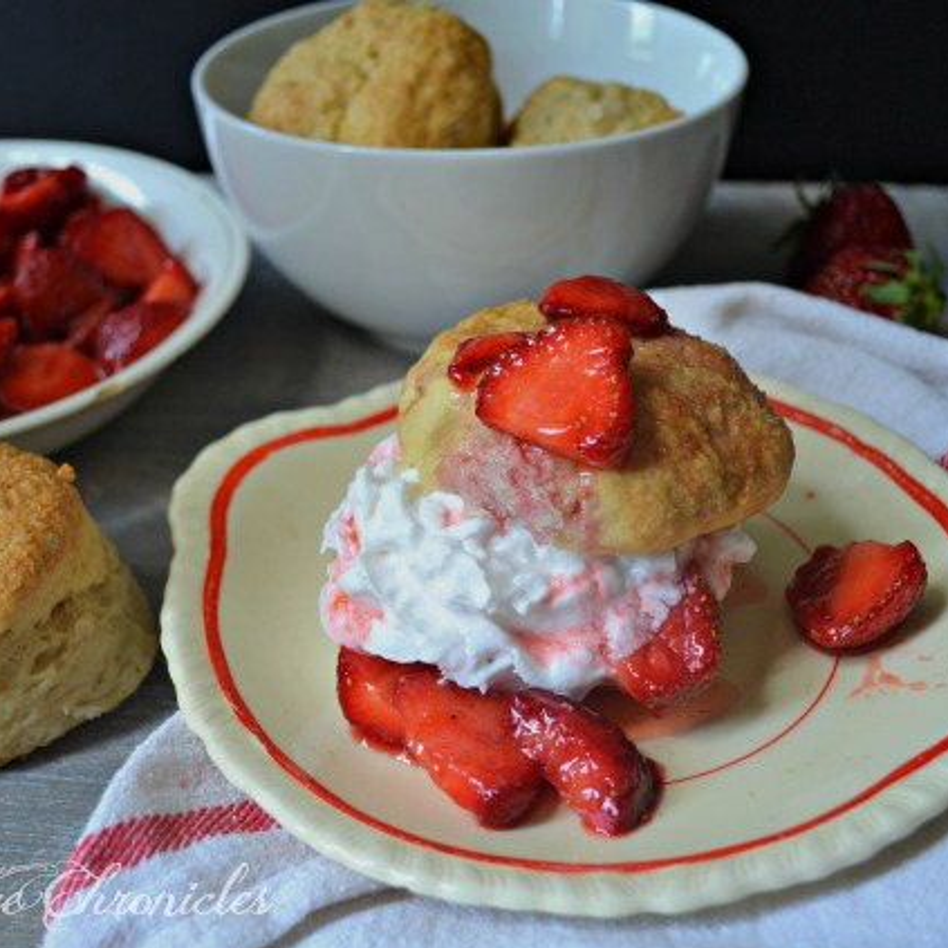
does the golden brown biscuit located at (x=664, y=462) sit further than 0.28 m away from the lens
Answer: Yes.
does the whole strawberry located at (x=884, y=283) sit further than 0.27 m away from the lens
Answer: Yes.
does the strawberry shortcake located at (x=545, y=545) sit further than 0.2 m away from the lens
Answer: Yes.
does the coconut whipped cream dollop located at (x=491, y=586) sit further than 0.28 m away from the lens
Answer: Yes.
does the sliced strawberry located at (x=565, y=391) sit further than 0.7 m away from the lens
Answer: No.
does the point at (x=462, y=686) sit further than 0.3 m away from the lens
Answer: Yes.
